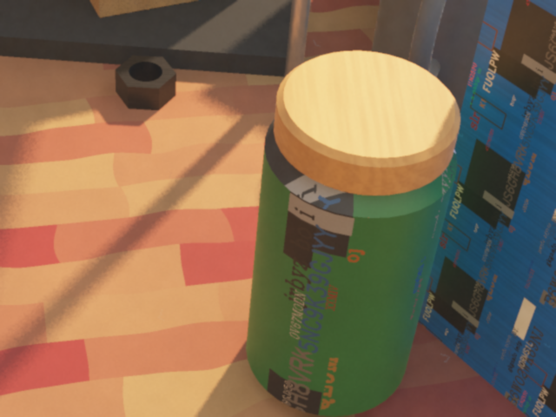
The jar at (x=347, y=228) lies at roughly 32.3 cm from the camera.
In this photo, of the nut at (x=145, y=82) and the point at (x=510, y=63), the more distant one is the nut at (x=145, y=82).
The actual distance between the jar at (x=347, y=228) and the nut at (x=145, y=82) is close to 21.7 cm.
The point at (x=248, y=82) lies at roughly 54.0 cm from the camera.
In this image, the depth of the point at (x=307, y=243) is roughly 33.3 cm.
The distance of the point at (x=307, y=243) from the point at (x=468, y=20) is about 20.7 cm.
